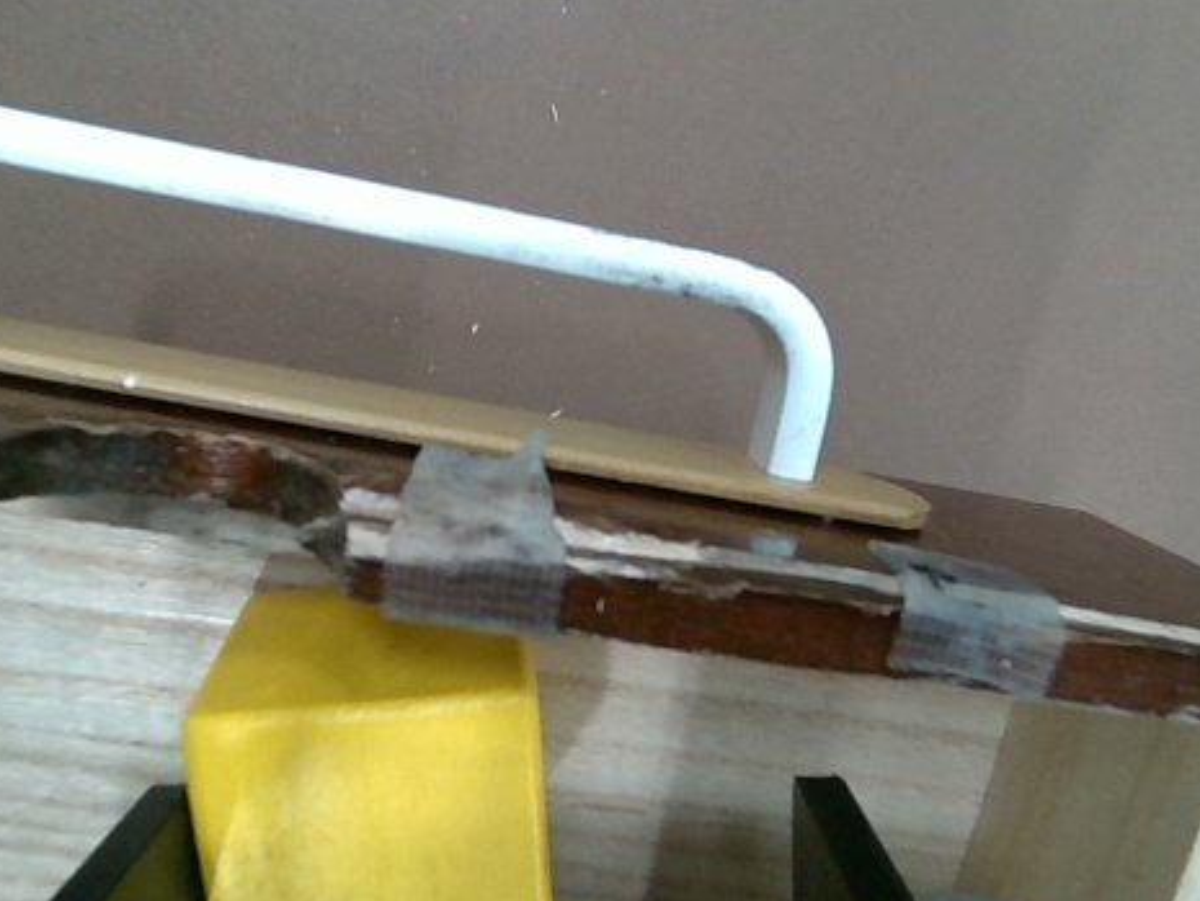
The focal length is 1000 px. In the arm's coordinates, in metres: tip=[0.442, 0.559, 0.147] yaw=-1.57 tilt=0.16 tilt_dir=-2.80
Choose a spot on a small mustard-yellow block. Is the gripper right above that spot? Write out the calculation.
Small mustard-yellow block: at (383, 809)
Going straight down, the gripper lands at: (500, 798)
Gap right in the image: about -0.016 m
Gap up in the image: about 0.017 m
Image right, in the arm's axes = (cos(yaw), sin(yaw)) = (cos(-1.57), sin(-1.57)) = (0.001, -1.000)
Image up, in the arm's axes = (-sin(yaw), cos(yaw)) = (1.000, 0.001)
Move = gap right * image right + gap up * image up = -0.016 * (0.001, -1.000) + 0.017 * (1.000, 0.001) = (0.017, 0.016) m
Goal = tip + move = (0.442, 0.559) + (0.017, 0.016) = (0.459, 0.575) m
Length of the move = sqrt(0.017^2 + 0.016^2) = 0.023 m
Lined up (within 0.02 m)? 0.023 >= 0.02, so no
